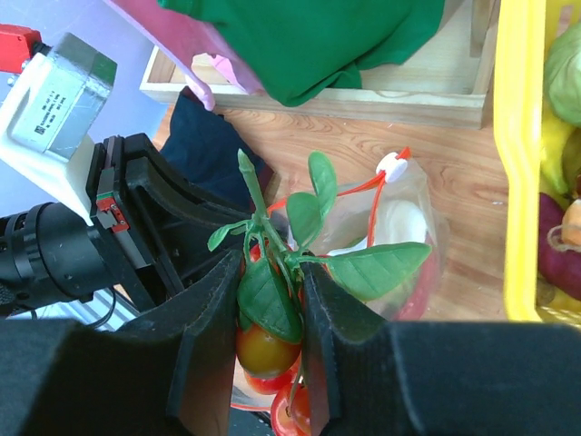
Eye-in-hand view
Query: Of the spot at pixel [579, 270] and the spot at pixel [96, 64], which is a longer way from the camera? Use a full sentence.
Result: From the camera's viewpoint, the farther of the spot at pixel [579, 270] and the spot at pixel [96, 64] is the spot at pixel [579, 270].
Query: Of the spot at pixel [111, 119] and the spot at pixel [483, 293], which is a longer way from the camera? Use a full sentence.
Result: From the camera's viewpoint, the farther of the spot at pixel [111, 119] and the spot at pixel [483, 293] is the spot at pixel [111, 119].
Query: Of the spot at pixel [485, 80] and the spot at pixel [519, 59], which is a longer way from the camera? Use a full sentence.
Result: From the camera's viewpoint, the farther of the spot at pixel [485, 80] and the spot at pixel [519, 59] is the spot at pixel [485, 80].
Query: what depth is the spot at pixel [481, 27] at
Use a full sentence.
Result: The photo places the spot at pixel [481, 27] at a depth of 39.5cm.
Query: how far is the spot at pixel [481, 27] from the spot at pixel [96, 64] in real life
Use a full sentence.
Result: The spot at pixel [481, 27] lies at a distance from the spot at pixel [96, 64] of about 41.5cm.
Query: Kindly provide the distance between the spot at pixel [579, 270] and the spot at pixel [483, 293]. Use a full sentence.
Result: The spot at pixel [483, 293] lies at a distance from the spot at pixel [579, 270] of about 9.6cm.
